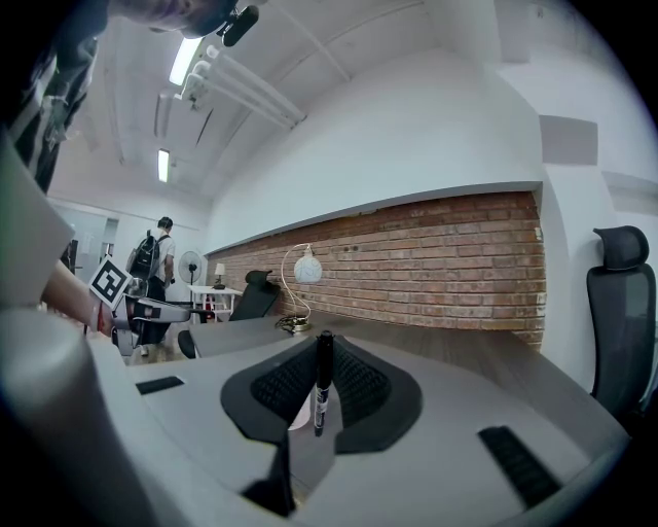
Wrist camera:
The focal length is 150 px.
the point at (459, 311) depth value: 0.6m
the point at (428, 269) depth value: 0.7m
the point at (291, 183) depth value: 1.4m
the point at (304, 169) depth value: 1.3m
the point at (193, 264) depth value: 3.2m
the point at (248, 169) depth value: 2.2m
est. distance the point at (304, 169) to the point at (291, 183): 0.2m
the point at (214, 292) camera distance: 1.6m
